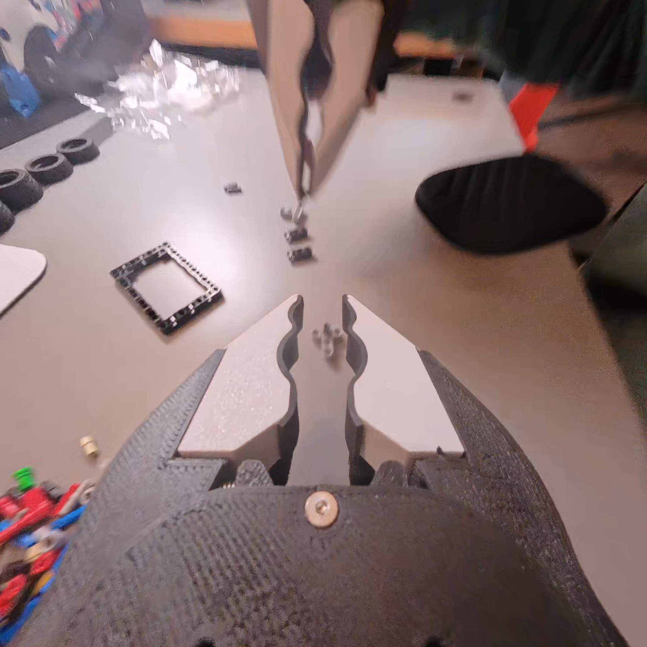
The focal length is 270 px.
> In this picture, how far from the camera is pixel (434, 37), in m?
It's 0.230 meters away.
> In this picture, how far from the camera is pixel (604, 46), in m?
It's 0.220 meters away.
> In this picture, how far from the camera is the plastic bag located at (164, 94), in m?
It's 0.416 meters away.
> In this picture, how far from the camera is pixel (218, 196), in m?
It's 0.308 meters away.
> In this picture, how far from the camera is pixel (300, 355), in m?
It's 0.200 meters away.
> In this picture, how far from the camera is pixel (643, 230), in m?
It's 0.196 meters away.
